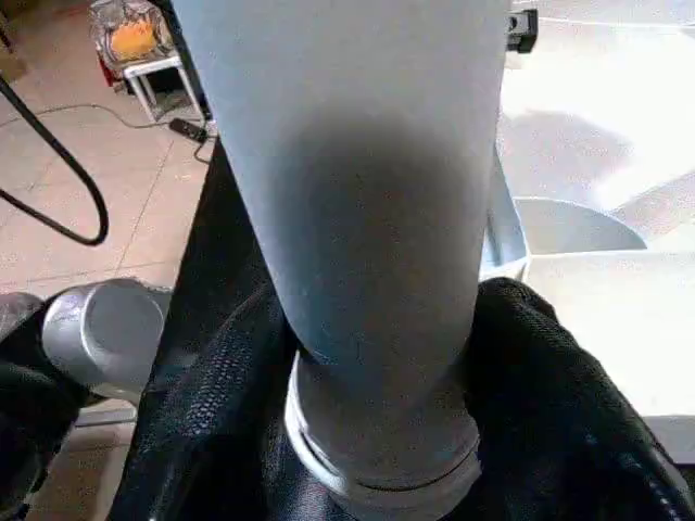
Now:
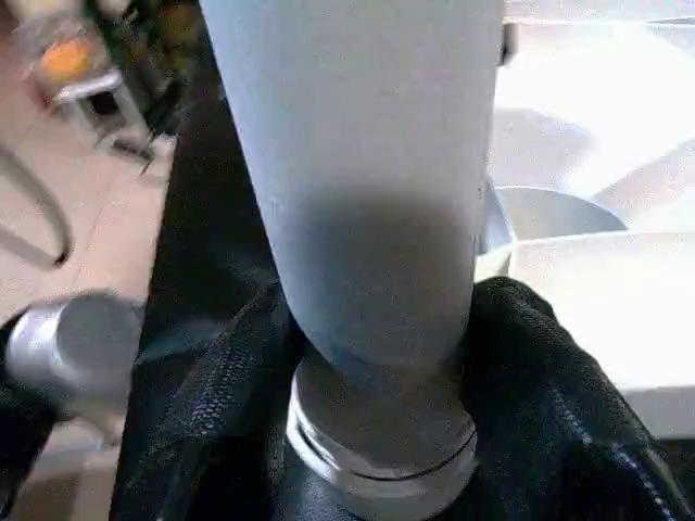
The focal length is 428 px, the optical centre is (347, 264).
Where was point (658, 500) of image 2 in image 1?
on the gripper
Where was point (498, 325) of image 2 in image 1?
on the gripper
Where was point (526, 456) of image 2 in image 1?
on the gripper
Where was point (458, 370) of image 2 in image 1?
on the gripper
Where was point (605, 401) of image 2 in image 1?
on the gripper
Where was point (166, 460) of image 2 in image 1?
on the gripper
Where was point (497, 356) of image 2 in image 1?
on the gripper
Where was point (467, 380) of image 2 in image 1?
on the gripper
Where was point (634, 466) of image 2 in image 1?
on the gripper
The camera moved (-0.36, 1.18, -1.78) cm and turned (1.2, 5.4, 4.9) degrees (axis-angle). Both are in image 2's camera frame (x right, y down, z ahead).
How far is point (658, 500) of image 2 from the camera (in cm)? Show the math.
Same point in image 1: it moves with the camera, so can't triangulate
Depth ≈ 5.3 cm
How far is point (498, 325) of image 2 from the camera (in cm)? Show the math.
Same point in image 1: it moves with the camera, so can't triangulate
Depth ≈ 8.4 cm
